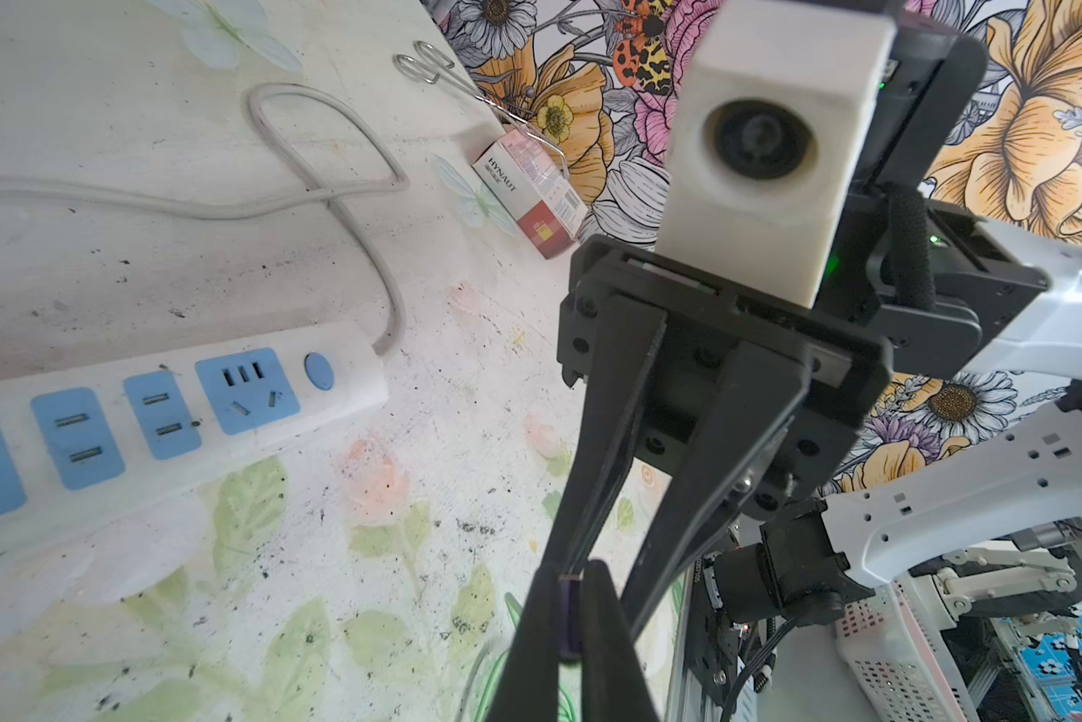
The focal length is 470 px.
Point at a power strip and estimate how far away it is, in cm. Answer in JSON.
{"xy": [58, 450], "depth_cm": 15.8}
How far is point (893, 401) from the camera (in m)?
0.694
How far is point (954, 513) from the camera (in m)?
0.356
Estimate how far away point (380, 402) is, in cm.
26.5
